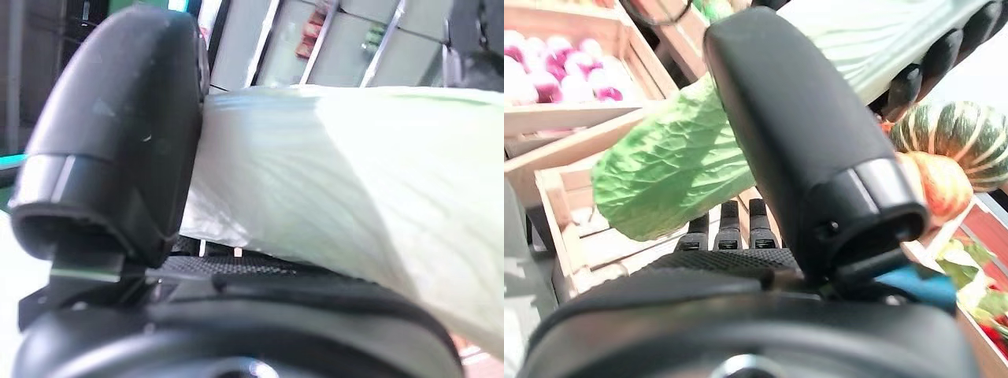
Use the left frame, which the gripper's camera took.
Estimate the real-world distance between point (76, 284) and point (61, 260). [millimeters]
7 mm or so.
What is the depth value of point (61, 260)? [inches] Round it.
Point (61, 260) sits about 2 in away.
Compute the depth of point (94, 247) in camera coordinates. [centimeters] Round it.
Close to 5 cm.
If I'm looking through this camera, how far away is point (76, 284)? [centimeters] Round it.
Maybe 5 cm.
